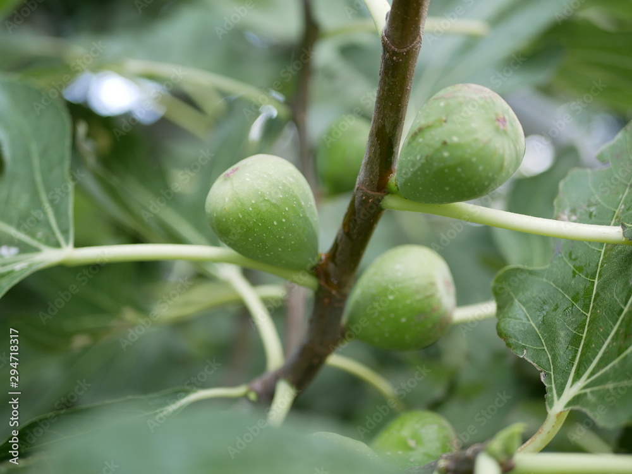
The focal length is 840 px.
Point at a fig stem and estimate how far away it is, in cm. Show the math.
Pixel: (175, 255)
Opposite edges: (46, 251), (313, 276)
Apparent size = √((313 - 46)² + (276 - 251)²) = 268 px
Real size ≈ 9.5 cm
Depth = focal length · real size / apparent size = 840 · 9.5 / 268 = 29.8 cm
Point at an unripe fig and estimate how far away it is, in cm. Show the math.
Pixel: (460, 147)
Opposite edges: (402, 194), (509, 106)
Apparent size = √((509 - 402)² + (194 - 106)²) = 139 px
Real size ≈ 4.1 cm
Depth = focal length · real size / apparent size = 840 · 4.1 / 139 = 24.8 cm
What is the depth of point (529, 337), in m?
0.29
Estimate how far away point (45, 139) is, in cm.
34.4
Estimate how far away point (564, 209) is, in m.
0.30
